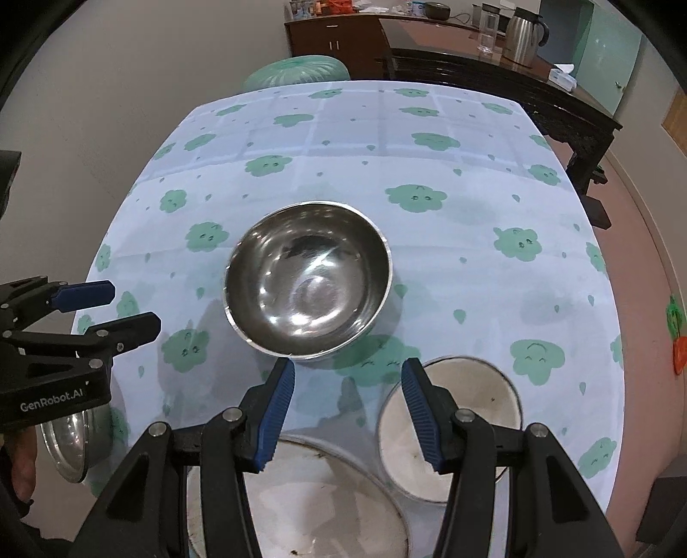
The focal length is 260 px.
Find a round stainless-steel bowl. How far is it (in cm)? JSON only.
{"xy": [308, 278], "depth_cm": 21.2}
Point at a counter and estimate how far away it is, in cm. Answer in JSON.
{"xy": [429, 141], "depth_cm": 31.3}
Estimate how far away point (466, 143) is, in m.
0.309
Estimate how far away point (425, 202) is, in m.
0.269
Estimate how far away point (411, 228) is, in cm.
25.7
